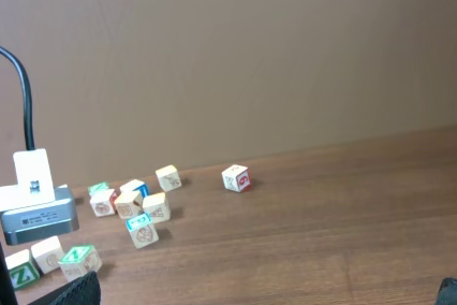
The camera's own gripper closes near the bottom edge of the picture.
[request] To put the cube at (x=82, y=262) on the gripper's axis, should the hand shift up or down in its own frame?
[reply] down
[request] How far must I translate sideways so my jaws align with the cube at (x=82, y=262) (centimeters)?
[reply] left: 21.5 cm
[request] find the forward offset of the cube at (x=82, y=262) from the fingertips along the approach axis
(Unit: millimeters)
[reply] about 242 mm
